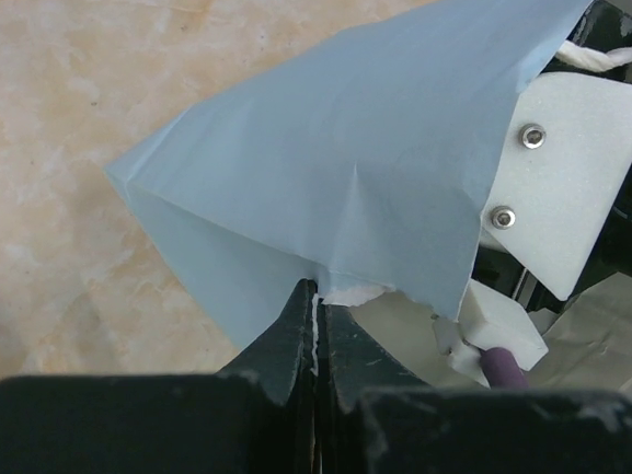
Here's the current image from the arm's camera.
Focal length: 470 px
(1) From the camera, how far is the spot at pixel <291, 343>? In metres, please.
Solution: ~0.095m
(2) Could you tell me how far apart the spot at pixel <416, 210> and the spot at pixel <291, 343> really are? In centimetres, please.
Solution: ~4.2cm
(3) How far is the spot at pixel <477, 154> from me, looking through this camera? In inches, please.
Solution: ~3.9in
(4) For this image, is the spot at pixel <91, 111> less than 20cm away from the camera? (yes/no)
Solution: No
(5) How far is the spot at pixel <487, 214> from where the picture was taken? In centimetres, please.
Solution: ~11.4cm
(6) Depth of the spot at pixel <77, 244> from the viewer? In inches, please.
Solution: ~13.3in
